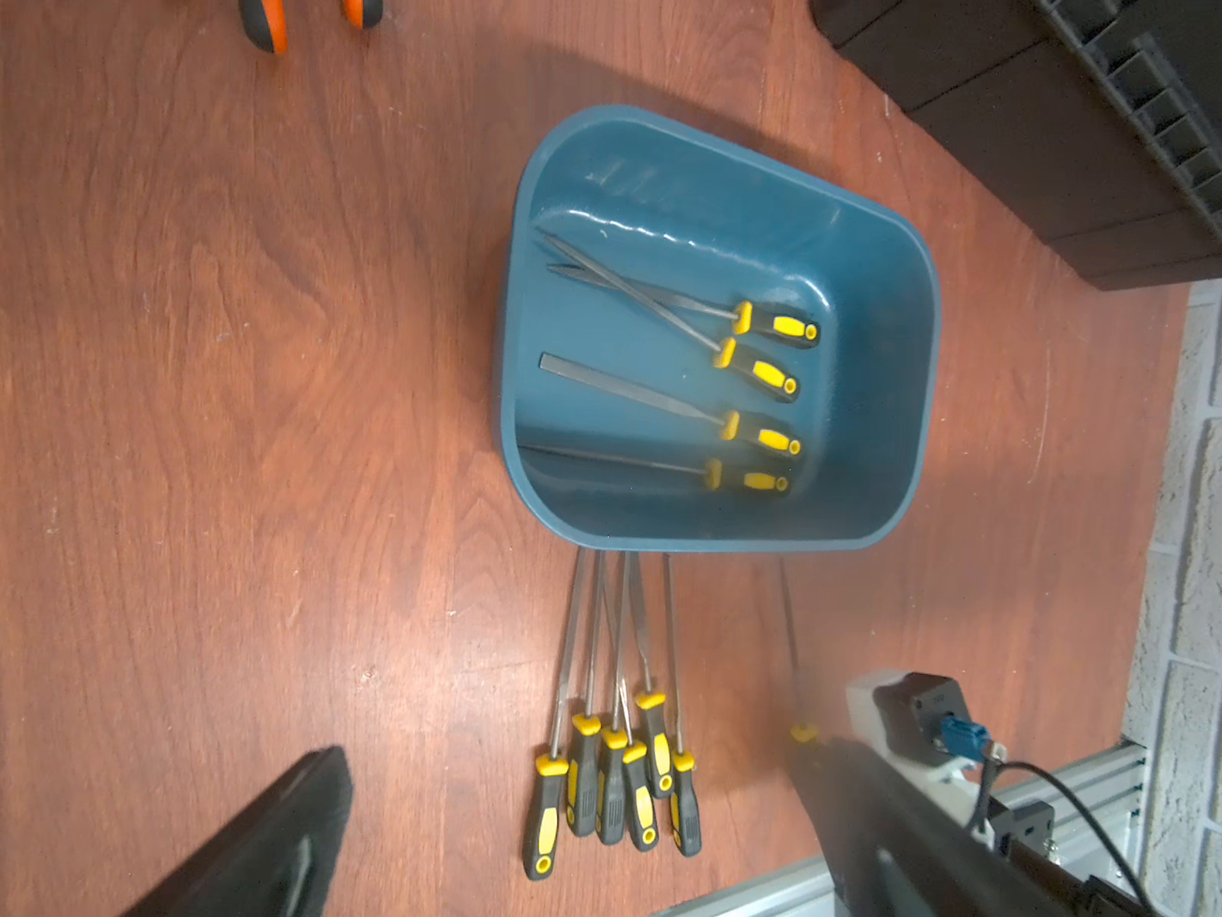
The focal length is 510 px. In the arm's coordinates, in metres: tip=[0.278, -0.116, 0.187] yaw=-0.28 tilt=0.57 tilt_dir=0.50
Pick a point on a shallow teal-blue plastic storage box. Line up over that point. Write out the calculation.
Shallow teal-blue plastic storage box: pixel (705, 221)
Where the gripper would land: (444, 549)
Gap right in the image ≈ 0.138 m
Gap up in the image ≈ 0.160 m
Image right, in the arm's axes = (cos(yaw), sin(yaw)) = (cos(-0.28), sin(-0.28)) = (0.961, -0.276)
Image up, in the arm's axes = (-sin(yaw), cos(yaw)) = (0.276, 0.961)
Move = gap right * image right + gap up * image up = 0.138 * (0.961, -0.276) + 0.160 * (0.276, 0.961) = (0.177, 0.116) m
Goal = tip + move = (0.278, -0.116) + (0.177, 0.116) = (0.455, 0.000) m
Distance to move = sqrt(0.177^2 + 0.116^2) = 0.212 m
Lined up before the move (within 0.02 m)? 0.212 >= 0.02, so no
